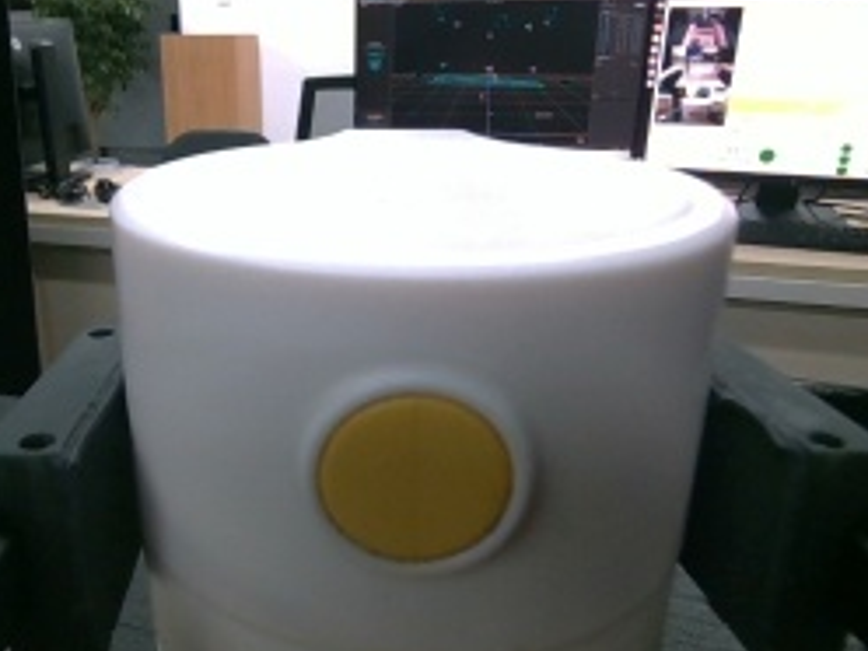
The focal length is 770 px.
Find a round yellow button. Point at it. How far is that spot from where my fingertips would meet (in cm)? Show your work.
Where the fingertips would meet: pixel (383, 358), depth ≈ 11.2 cm
Round yellow button: pixel (414, 474), depth ≈ 6.3 cm
Forward = object depth − fingertip depth = 6.3 − 11.2 = -4.9 cm
Right of the fingertips ≈ -0.1 cm
Down from the fingertips ≈ 0.7 cm
Total distance = √(forward² + right² + down²) = √((-4.9)² + (-0.1)² + 0.7²) = 5.0 cm
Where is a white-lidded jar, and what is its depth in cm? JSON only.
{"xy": [421, 302], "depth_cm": 5.9}
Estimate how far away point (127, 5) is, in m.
4.05
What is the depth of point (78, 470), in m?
0.07
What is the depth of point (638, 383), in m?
0.07
